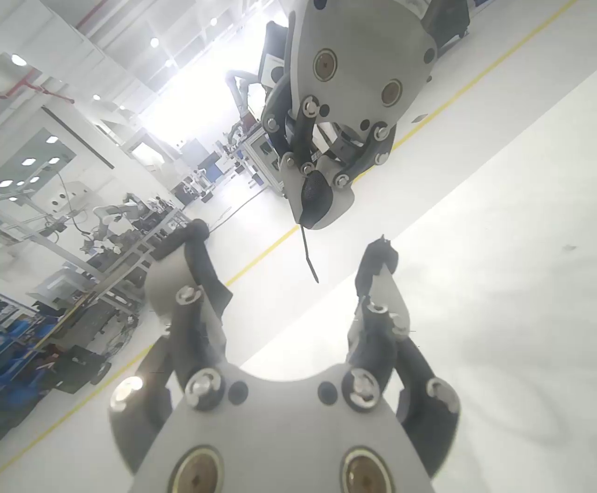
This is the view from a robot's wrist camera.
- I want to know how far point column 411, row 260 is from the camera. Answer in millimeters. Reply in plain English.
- 346 mm, roughly.
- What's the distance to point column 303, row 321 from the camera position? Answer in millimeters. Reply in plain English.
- Somewhere near 393 mm.
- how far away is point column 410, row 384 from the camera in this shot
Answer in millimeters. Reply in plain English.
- 77 mm.
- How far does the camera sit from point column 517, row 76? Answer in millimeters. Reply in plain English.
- Roughly 1686 mm from the viewpoint.
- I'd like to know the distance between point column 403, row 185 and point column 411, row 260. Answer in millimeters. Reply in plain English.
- About 1530 mm apart.
